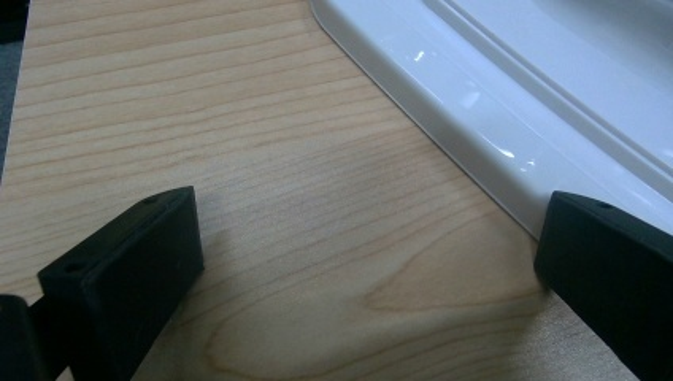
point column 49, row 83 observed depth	0.122 m
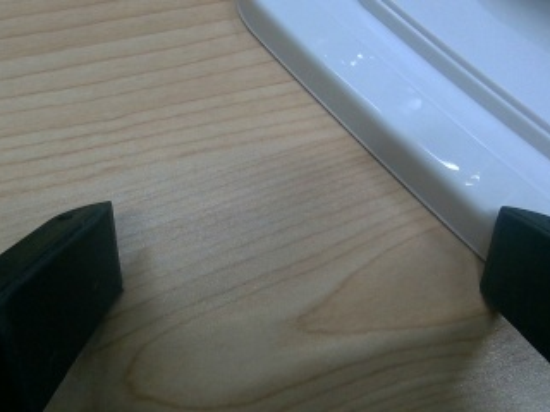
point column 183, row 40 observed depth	0.132 m
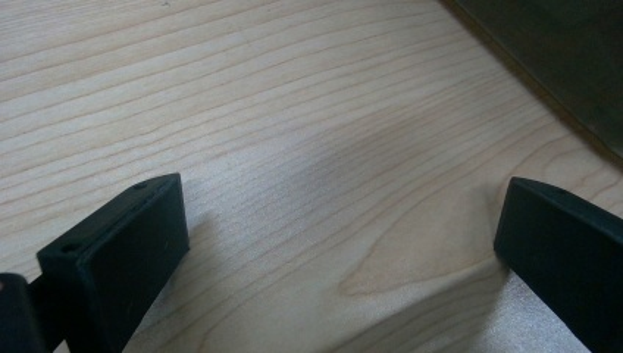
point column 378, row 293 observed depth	0.091 m
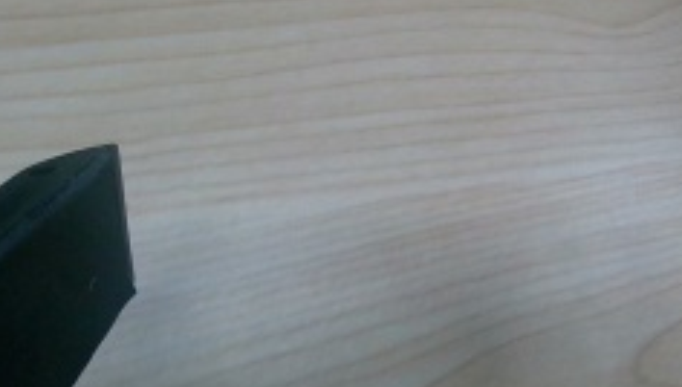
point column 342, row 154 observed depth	0.150 m
